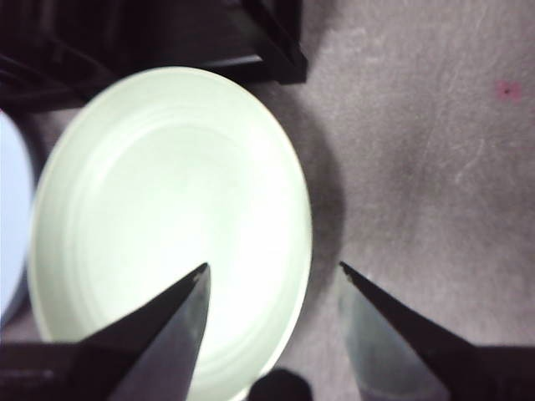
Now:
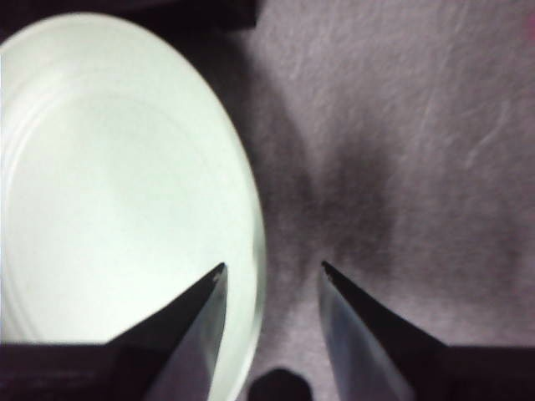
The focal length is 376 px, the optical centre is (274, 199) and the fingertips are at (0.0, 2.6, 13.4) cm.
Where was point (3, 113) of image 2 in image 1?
[100, 136]
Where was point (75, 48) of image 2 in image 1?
[171, 91]
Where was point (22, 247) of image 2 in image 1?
[97, 245]
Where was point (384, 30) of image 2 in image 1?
[398, 89]
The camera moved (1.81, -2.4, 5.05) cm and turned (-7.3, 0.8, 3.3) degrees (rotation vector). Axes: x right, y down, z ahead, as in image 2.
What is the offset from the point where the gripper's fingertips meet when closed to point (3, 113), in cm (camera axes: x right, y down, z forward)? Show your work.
Same point in image 1: (100, 136)
Lens distortion: small
Corrected for the turn = (100, 136) rotated by (7.3, -0.8, -3.3) degrees = (84, 96)
Parallax in x = 84 - 3 = 81 px
Pixels from centre = 84 - 274 = -190 px
Depth = (focal length · move right - pixels from centre · move ahead) / parallax = (376 · 1.81 - (-190) · 5.05) / 81 = (680.56 - (-959.5)) / 81 = 1640.06 / 81 = 20.2 cm
Right of the camera = (x - centre x) · depth / focal length = (3 - 274) · 20.2 / 376 = -14.6 cm
Down from the camera = (y - centre y) · depth / focal length = (113 - 199) · 20.2 / 376 = -4.6 cm
From the fingertips = (right, down, depth) - fingertips = (-14.6, -4.6, 20.2) - (0.0, 2.6, 13.4) = (-14.6, -7.2, 6.8) cm
Would the fingertips close on that exact spot? no
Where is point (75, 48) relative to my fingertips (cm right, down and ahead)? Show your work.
Same point in image 1: (171, 91)
Lens distortion: small
Corrected for the turn = (171, 91) rotated by (7.3, -0.8, -3.3) degrees = (153, 43)
Parallax in x = 153 - 75 = 78 px
Pixels from centre = 153 - 274 = -121 px
Depth = (focal length · move right - pixels from centre · move ahead) / parallax = (376 · 1.81 - (-121) · 5.05) / 78 = (680.56 - (-611.05)) / 78 = 1291.61 / 78 = 16.6 cm
Right of the camera = (x - centre x) · depth / focal length = (75 - 274) · 16.6 / 376 = -8.8 cm
Down from the camera = (y - centre y) · depth / focal length = (48 - 199) · 16.6 / 376 = -6.7 cm
From the fingertips = (right, down, depth) - fingertips = (-8.8, -6.7, 16.6) - (0.0, 2.6, 13.4) = (-8.8, -9.3, 3.2) cm
Would the fingertips close on that exact spot? no
